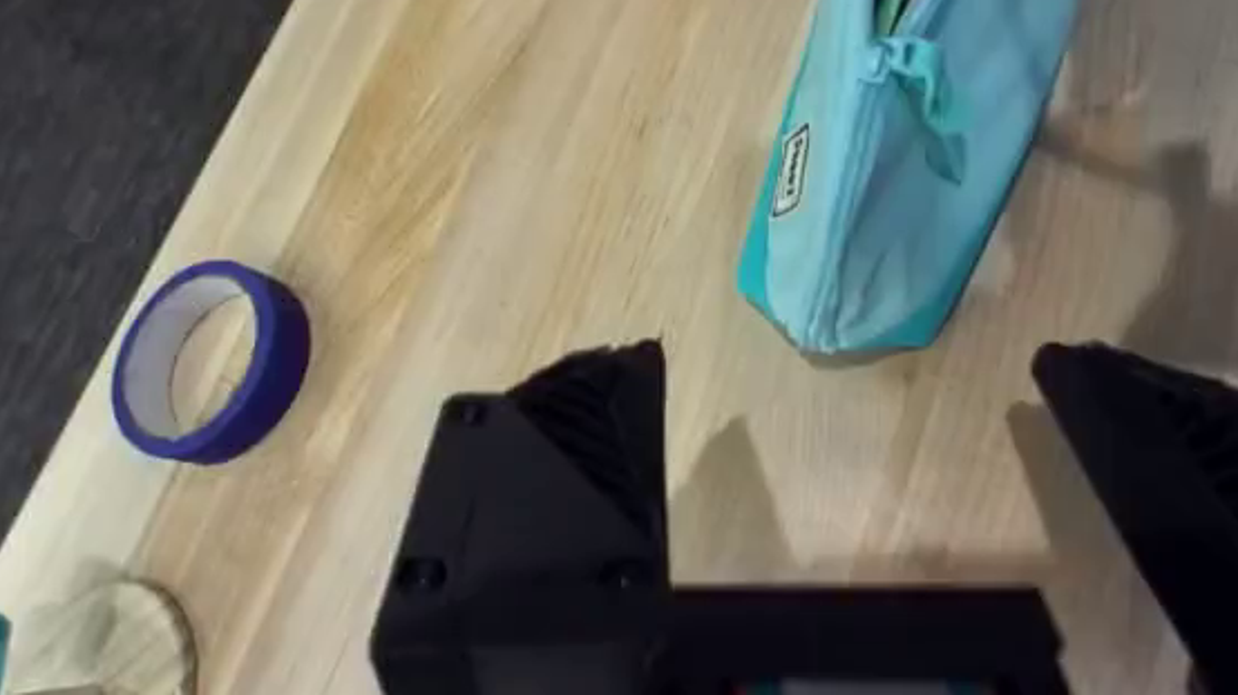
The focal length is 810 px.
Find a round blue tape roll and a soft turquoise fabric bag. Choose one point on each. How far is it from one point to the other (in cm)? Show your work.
Round blue tape roll: pixel (206, 360), depth ≈ 41.2 cm
Soft turquoise fabric bag: pixel (910, 137), depth ≈ 23.9 cm
Difference across the image ≈ 31.5 cm
Depth difference = 41.2 − 23.9 = 17.3 cm
Distance = √(difference across the image² + depth difference²) = √(31.5² + 17.3²) = 35.9 cm
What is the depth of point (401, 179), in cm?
40.9
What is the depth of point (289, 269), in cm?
41.4
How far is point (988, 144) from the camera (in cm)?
26.5
